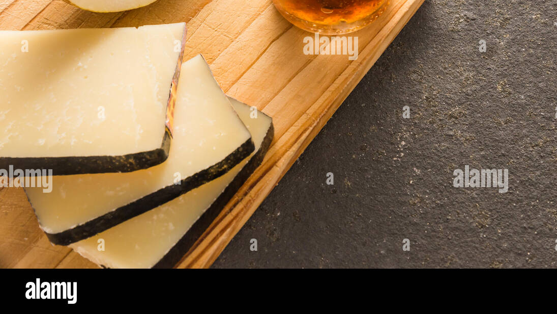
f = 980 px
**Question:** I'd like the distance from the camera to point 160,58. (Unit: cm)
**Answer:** About 37.4 cm

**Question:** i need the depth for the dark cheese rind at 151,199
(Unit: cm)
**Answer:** About 35.4 cm

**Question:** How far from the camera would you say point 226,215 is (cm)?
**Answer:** About 37.2 cm

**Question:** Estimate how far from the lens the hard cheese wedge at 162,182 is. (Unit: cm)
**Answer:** About 35.5 cm

